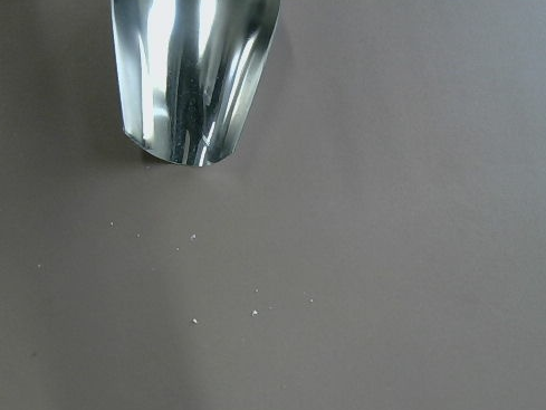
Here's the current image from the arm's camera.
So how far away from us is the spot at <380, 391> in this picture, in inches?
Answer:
The camera is 13.2 inches from the spot at <380, 391>.
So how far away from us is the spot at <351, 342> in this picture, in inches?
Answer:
The camera is 13.2 inches from the spot at <351, 342>.
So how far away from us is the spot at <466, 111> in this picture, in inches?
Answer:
The camera is 13.1 inches from the spot at <466, 111>.
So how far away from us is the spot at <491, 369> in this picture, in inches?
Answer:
The camera is 13.2 inches from the spot at <491, 369>.
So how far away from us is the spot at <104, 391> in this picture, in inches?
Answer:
The camera is 13.2 inches from the spot at <104, 391>.
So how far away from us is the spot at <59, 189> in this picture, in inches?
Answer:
The camera is 13.1 inches from the spot at <59, 189>.
